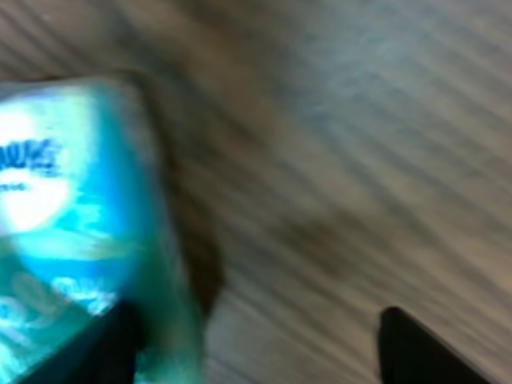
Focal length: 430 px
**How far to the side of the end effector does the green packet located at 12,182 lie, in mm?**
50 millimetres left

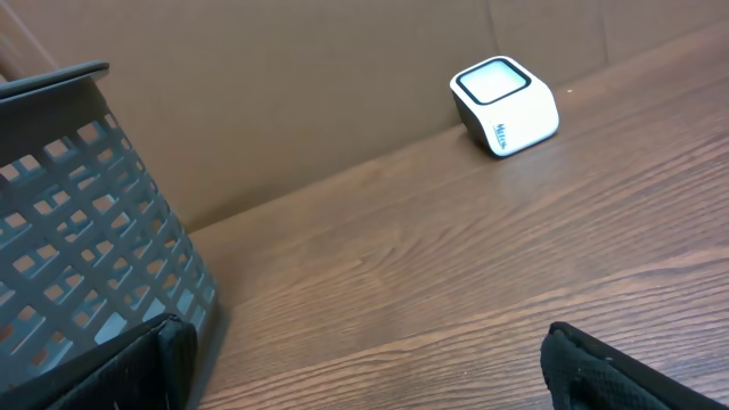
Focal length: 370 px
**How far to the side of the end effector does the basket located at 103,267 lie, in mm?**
189 millimetres left

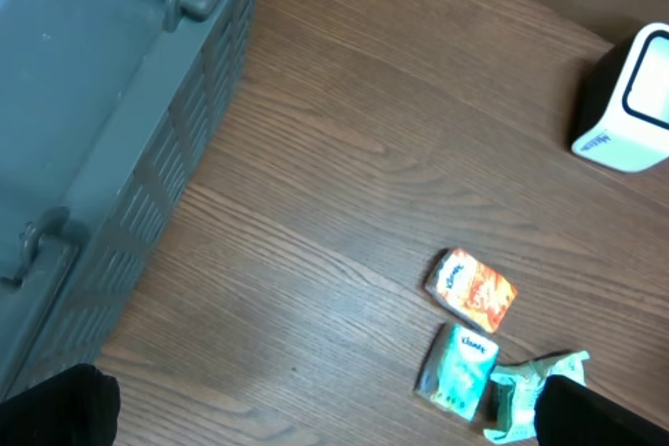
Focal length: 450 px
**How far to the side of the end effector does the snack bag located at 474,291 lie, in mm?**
141 millimetres right

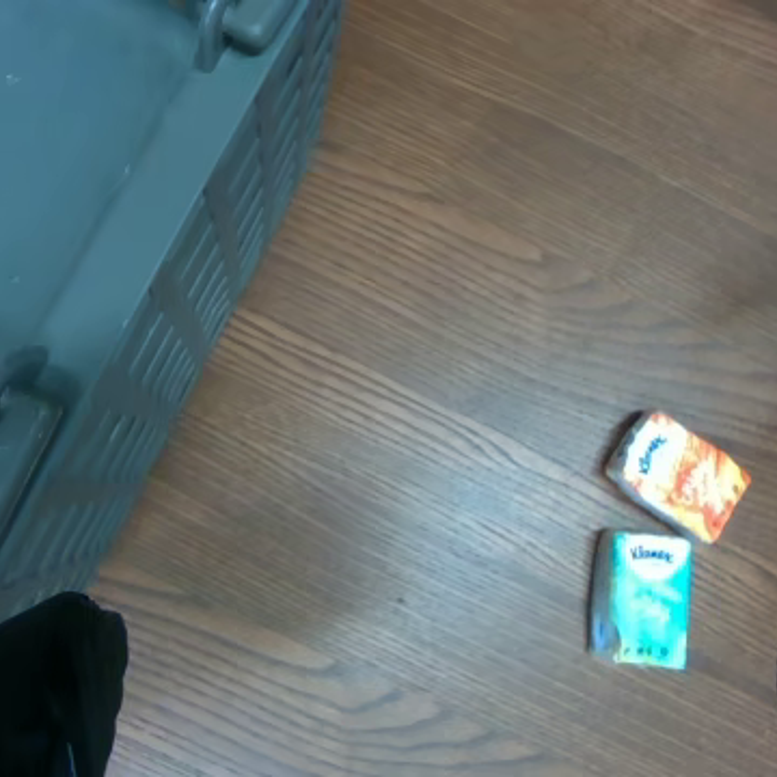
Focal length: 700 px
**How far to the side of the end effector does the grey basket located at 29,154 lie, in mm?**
237 millimetres left

